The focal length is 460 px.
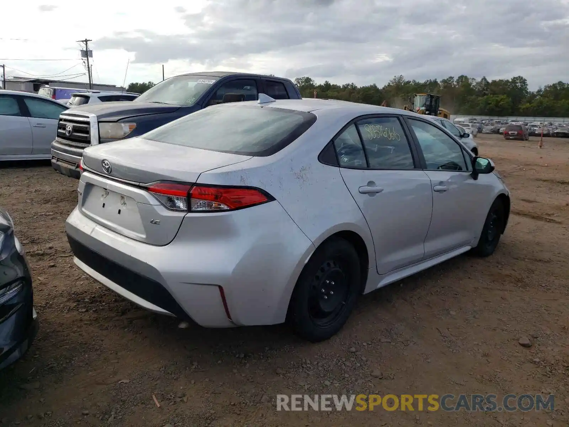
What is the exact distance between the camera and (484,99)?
74.4 m

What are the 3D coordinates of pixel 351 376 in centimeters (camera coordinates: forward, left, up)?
(278, -41, -98)

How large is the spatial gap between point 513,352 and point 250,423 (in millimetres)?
1952

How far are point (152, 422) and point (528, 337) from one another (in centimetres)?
270

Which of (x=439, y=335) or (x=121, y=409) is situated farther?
(x=439, y=335)

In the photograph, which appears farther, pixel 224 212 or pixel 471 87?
pixel 471 87

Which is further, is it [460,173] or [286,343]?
[460,173]

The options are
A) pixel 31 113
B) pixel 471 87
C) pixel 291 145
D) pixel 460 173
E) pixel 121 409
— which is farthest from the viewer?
pixel 471 87

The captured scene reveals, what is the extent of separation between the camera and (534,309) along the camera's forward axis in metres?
3.87

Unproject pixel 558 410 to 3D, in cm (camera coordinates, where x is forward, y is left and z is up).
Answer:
(260, -155, -112)

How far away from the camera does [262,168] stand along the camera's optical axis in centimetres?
263

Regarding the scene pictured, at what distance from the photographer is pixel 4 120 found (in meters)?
8.42

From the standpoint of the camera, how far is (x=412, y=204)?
3.54 metres

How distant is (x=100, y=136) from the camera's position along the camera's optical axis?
5895mm

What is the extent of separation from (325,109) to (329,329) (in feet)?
5.10

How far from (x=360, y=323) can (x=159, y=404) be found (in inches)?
63.1

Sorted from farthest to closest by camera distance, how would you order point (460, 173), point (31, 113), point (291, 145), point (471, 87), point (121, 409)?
1. point (471, 87)
2. point (31, 113)
3. point (460, 173)
4. point (291, 145)
5. point (121, 409)

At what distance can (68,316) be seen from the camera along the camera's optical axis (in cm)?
325

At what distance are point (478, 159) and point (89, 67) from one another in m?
57.6

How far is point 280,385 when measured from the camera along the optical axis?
266 centimetres

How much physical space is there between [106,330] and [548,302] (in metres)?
3.63

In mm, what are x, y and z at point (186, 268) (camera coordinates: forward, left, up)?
(2428, 516, -288)

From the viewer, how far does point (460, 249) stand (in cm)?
445
